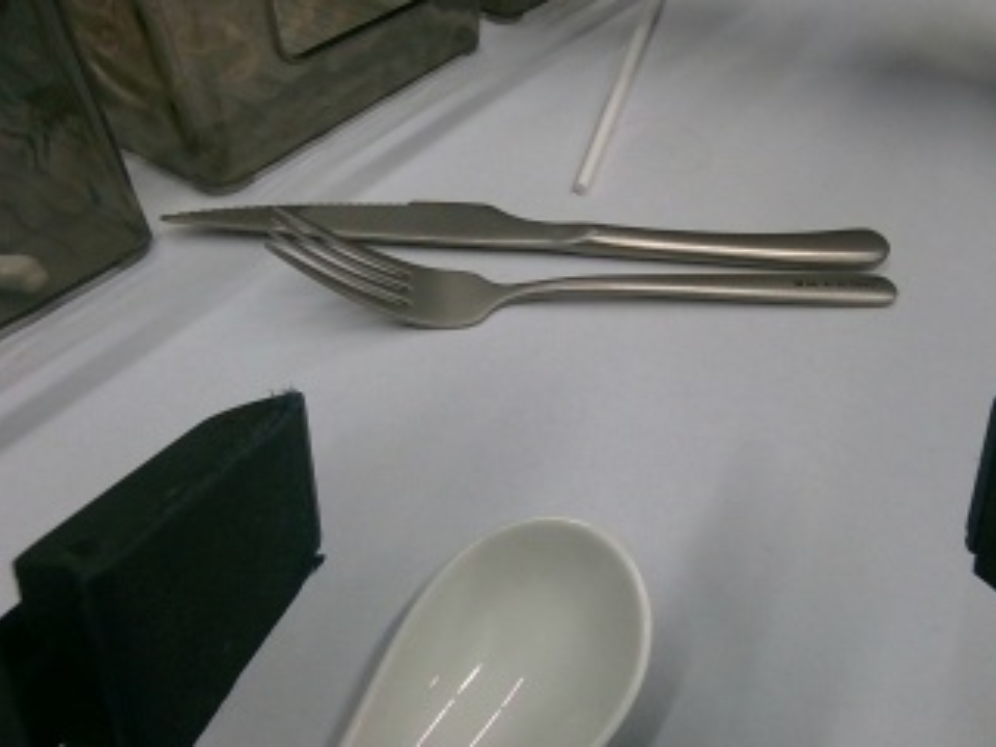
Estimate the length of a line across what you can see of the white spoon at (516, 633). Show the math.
Physical size ≈ 5.0 cm
Endpoints: (396, 633), (648, 633)
Size in the image = 648 − 396 = 252 px
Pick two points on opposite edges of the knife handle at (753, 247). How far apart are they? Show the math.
Physical size ≈ 11.0 cm
Endpoints: (571, 245), (888, 249)
Size in the image = √((888 − 571)² + (249 − 245)²) = 317 px
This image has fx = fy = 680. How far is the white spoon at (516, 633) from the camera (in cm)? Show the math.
Depth = focal length × physical size / size in the image = 680 × 5.0 / 252 = 13.5 cm
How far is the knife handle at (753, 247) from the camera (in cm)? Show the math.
Depth = focal length × physical size / size in the image = 680 × 11.0 / 317 = 23.6 cm
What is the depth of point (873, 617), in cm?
15.1
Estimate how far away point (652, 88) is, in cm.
30.5
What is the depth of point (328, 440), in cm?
16.4
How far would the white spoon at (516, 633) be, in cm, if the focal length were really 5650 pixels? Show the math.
Depth = focal length × physical size / size in the image = 5650 × 5.0 / 252 = 112.1 cm
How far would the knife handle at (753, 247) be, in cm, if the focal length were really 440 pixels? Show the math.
Depth = focal length × physical size / size in the image = 440 × 11.0 / 317 = 15.3 cm
